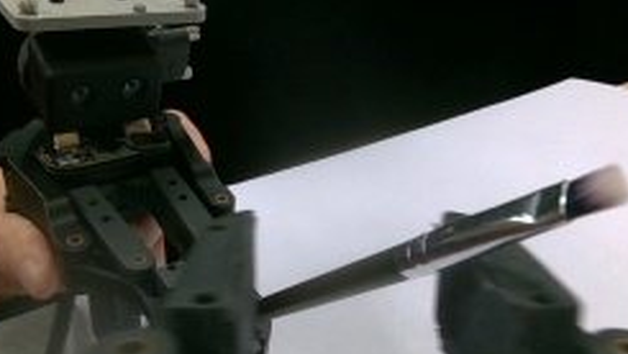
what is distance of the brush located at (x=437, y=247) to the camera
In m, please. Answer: 0.073 metres
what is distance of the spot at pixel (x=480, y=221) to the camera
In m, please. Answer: 0.067 metres
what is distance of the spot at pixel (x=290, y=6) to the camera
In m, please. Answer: 0.927 metres
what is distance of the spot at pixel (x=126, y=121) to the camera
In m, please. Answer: 0.216 metres
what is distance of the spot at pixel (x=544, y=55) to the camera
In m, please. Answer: 1.002 metres
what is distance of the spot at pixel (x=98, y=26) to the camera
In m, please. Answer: 0.186 metres
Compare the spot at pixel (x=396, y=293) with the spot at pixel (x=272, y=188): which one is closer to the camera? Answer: the spot at pixel (x=396, y=293)
